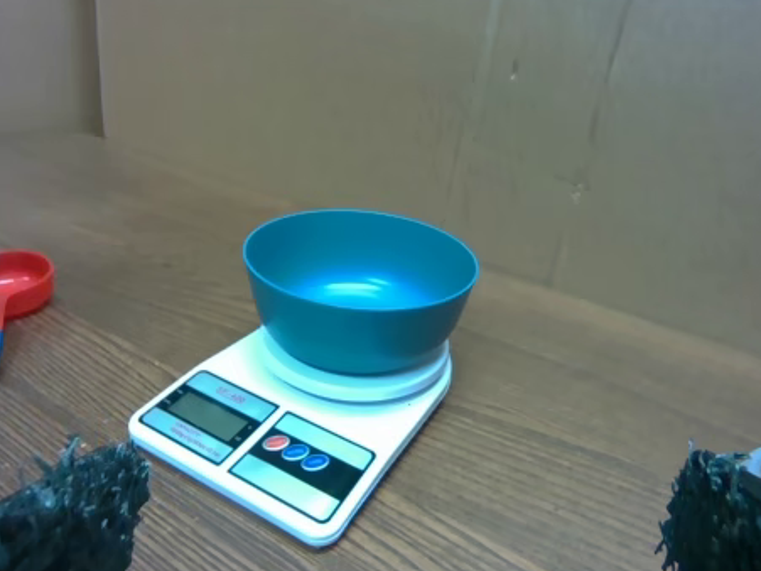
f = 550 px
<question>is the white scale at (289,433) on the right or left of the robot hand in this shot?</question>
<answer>left</answer>
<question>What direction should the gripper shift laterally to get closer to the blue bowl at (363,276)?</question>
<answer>left</answer>
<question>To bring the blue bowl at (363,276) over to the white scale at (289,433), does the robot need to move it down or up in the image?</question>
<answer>down</answer>
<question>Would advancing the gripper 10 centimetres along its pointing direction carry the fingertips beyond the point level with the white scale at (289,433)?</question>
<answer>no</answer>
